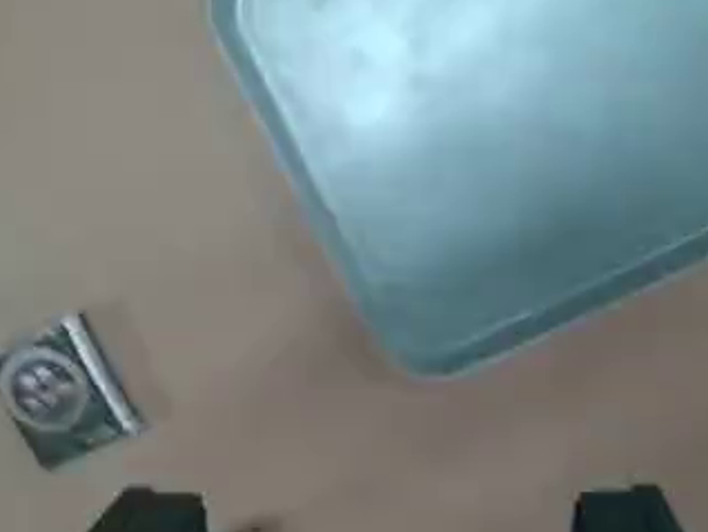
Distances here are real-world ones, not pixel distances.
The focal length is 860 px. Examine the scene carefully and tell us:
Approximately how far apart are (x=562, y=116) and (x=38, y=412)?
328mm

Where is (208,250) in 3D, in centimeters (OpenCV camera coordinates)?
(-7.9, -0.9, 48.9)

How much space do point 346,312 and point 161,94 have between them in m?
0.155

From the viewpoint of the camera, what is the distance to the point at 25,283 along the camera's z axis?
50.7 cm

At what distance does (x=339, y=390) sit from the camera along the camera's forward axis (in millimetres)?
496

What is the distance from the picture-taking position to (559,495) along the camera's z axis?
0.491m

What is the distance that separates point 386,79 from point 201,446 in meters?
0.236

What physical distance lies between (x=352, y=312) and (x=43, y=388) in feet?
0.570

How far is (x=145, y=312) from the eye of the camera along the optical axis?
1.645 ft

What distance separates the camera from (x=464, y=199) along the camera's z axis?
46.3 cm

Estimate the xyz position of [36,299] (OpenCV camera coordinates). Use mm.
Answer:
(-177, 18, 508)

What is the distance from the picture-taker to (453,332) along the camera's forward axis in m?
0.479

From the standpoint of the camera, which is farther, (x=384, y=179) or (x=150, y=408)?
(x=150, y=408)

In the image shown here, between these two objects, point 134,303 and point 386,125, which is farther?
point 134,303

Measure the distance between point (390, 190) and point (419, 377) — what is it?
0.107 m

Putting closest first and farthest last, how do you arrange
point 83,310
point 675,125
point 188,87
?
1. point 675,125
2. point 188,87
3. point 83,310

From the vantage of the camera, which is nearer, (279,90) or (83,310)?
(279,90)

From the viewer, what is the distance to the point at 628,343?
0.468 meters

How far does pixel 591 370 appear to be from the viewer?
0.474 m

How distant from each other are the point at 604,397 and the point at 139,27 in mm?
325

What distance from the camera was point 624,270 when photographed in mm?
459

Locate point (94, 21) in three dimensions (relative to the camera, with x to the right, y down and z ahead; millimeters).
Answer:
(-137, -131, 471)

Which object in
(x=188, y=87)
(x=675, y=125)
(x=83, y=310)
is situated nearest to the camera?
(x=675, y=125)
